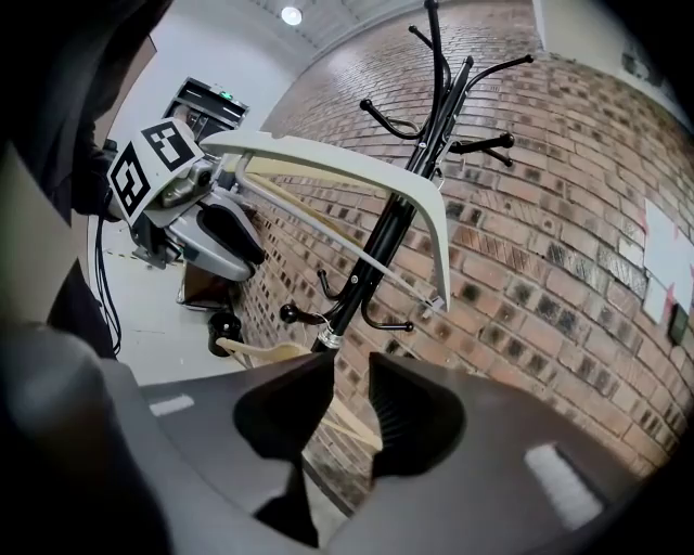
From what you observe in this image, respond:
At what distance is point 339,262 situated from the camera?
0.612 m

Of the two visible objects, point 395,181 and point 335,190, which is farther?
point 335,190

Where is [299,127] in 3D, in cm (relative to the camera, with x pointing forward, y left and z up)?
(120.6, 45.0, 135.9)

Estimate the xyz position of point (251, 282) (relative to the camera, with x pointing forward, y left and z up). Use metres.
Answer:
(1.193, 0.767, -0.073)

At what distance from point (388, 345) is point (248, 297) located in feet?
3.795

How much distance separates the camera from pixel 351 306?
10.67 inches

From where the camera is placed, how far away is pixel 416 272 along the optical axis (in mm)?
428

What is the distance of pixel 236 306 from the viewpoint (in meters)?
1.354

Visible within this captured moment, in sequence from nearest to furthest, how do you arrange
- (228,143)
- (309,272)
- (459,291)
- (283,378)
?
(283,378) < (228,143) < (459,291) < (309,272)

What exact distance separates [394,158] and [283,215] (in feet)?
2.469

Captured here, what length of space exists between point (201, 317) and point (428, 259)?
1.802 m

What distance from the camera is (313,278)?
696 millimetres

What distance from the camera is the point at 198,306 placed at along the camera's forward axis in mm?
1065

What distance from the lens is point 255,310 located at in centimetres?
106.5

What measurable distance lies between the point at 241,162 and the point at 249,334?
129.0cm

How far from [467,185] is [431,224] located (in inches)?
12.49

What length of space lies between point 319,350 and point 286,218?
2.929 ft

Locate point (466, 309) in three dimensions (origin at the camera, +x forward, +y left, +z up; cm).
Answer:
(33.6, -28.0, -8.6)

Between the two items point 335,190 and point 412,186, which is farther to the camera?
point 335,190

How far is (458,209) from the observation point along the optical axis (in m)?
0.376

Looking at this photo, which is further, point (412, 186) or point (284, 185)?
point (284, 185)

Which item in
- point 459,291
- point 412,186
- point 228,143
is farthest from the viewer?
point 459,291

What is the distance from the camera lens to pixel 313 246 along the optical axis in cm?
73.0
